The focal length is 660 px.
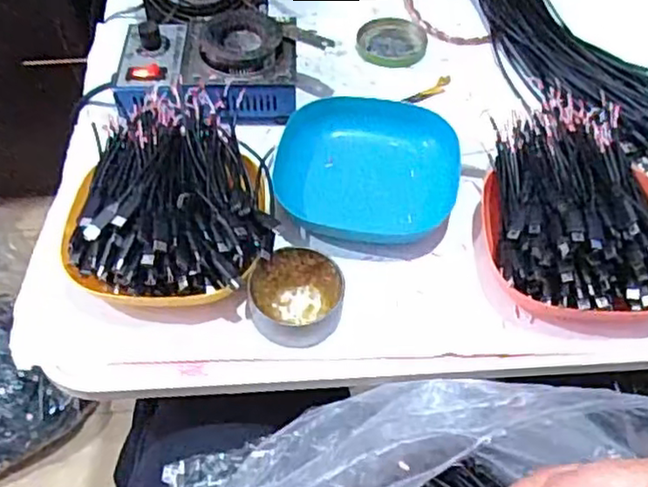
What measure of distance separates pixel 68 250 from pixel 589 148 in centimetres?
36.3

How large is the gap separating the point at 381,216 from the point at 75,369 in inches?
9.47

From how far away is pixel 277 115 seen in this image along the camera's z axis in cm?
55.3

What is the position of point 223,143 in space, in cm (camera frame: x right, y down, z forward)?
(-7.5, -7.5, 49.6)

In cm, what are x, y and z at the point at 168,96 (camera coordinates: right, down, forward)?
(-12.0, -11.3, 51.0)

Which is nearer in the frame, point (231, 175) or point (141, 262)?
point (141, 262)

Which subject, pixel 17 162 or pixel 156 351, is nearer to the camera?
pixel 156 351

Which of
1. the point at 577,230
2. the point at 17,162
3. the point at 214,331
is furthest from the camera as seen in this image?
the point at 17,162

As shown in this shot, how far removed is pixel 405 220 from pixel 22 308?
0.917 ft

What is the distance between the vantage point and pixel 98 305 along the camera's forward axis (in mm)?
455

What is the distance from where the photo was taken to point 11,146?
1056mm

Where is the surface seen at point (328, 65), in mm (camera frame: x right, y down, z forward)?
(4, -166, 622)

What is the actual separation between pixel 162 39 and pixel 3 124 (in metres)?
0.58

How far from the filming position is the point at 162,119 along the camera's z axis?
491mm

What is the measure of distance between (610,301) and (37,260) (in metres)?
0.39

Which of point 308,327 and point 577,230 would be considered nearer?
point 577,230

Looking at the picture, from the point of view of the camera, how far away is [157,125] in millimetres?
487

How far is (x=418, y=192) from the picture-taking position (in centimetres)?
51.1

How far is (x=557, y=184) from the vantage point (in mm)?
444

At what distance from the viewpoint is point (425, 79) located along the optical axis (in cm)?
60.6

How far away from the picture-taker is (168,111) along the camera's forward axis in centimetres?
49.7

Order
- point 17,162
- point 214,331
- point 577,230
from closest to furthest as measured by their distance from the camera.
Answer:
1. point 577,230
2. point 214,331
3. point 17,162

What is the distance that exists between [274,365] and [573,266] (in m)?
0.20
